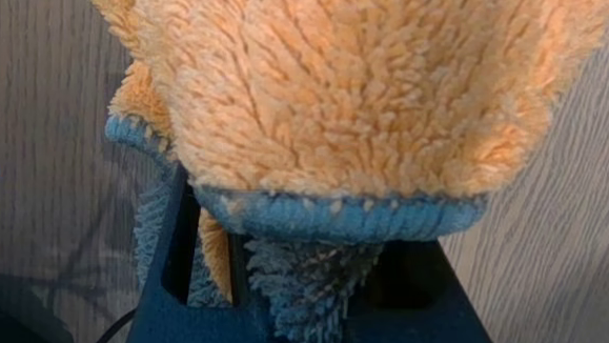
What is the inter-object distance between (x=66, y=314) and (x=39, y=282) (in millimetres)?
37

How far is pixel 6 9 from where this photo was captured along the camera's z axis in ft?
1.388

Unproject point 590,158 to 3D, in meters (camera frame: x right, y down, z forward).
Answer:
(0.203, -0.011, 0.510)

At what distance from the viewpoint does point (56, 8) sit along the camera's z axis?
0.426m

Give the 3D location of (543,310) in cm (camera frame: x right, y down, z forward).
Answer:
(19.0, 11.1, 58.0)

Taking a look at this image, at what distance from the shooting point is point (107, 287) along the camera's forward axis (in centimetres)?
53.6

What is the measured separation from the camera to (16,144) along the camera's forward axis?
47.1 centimetres

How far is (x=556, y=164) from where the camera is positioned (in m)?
0.512

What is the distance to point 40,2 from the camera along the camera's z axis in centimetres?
42.3

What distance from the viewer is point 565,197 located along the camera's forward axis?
52.6 centimetres

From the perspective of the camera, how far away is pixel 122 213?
504 millimetres

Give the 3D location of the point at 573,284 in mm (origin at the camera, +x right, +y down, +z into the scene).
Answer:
(210, 88, 568)

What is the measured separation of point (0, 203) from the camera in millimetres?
493
